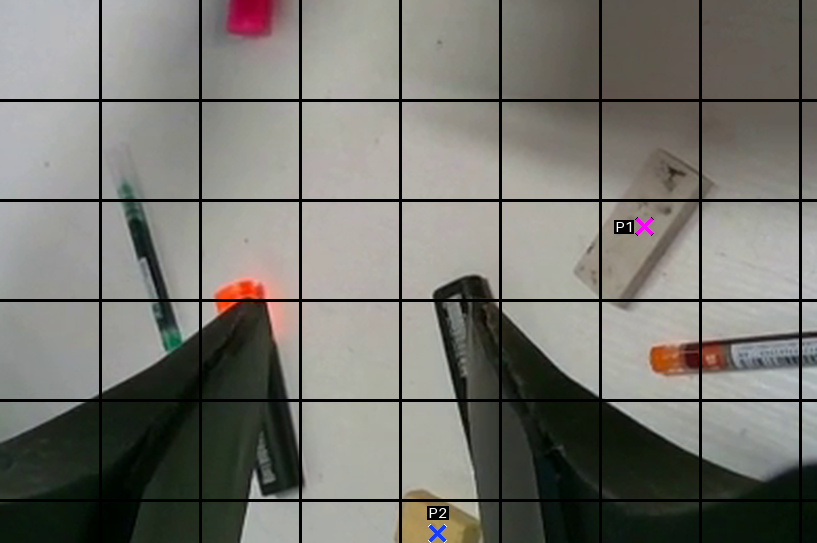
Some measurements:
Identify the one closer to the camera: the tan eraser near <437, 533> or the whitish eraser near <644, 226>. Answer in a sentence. The whitish eraser is closer.
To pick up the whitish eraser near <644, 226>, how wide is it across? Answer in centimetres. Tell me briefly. roughly 2.2 cm
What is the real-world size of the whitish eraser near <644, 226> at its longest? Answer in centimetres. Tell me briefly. About 5.4 cm, I think.
